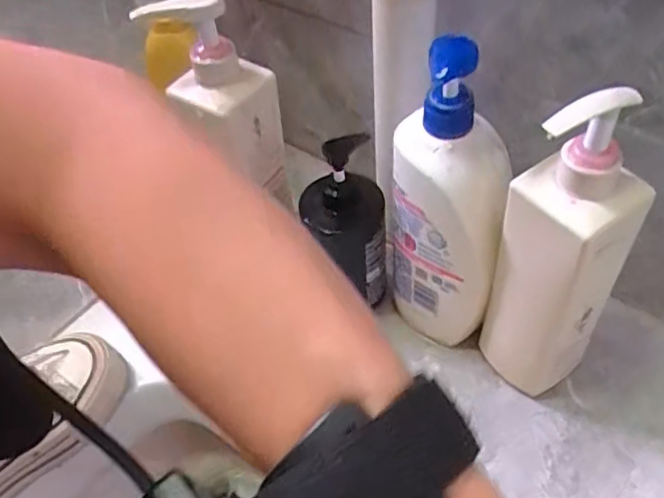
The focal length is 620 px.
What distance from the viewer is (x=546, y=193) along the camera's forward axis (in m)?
0.398

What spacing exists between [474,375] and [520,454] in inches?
3.06

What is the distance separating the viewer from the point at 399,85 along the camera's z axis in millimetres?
515

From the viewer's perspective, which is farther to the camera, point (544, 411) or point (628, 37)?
point (544, 411)

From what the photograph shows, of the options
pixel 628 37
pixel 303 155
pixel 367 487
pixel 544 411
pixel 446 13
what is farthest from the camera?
pixel 303 155

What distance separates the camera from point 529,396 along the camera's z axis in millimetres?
539

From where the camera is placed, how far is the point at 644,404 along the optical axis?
0.526 metres

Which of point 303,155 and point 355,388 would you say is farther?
point 303,155

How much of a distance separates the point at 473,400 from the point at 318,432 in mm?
426

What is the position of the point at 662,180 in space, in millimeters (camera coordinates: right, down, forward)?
(242, -50, 454)

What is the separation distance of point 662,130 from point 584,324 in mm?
153

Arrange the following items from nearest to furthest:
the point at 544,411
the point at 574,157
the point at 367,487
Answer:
the point at 367,487 < the point at 574,157 < the point at 544,411

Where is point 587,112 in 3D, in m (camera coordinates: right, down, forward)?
(0.140, -0.075, 0.340)

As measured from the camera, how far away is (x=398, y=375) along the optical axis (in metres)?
0.151

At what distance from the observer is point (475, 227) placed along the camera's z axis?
47.0 centimetres

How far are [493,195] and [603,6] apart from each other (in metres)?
0.147

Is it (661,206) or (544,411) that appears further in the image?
(544,411)

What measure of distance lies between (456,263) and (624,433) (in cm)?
20.4

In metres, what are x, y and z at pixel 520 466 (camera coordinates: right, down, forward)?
(0.151, 0.175, 0.499)

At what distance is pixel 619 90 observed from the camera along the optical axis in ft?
1.143

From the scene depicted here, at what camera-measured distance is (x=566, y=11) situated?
0.443 m

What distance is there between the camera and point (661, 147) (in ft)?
1.469

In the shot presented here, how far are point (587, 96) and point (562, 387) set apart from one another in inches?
11.61
